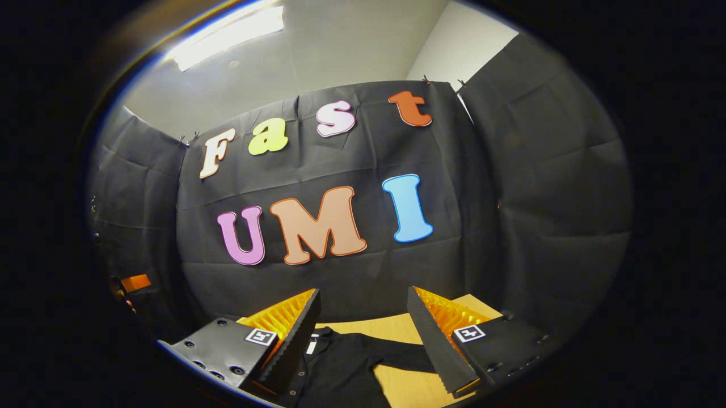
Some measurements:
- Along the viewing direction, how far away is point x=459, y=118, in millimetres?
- About 859mm from the camera.
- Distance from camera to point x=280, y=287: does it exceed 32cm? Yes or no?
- Yes
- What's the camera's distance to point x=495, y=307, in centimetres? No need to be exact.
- Roughly 82cm from the viewpoint.
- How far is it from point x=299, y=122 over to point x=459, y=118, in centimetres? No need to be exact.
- Just about 94cm.
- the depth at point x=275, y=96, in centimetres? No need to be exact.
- Close to 95cm.
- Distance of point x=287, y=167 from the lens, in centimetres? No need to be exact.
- Depth: 82cm.
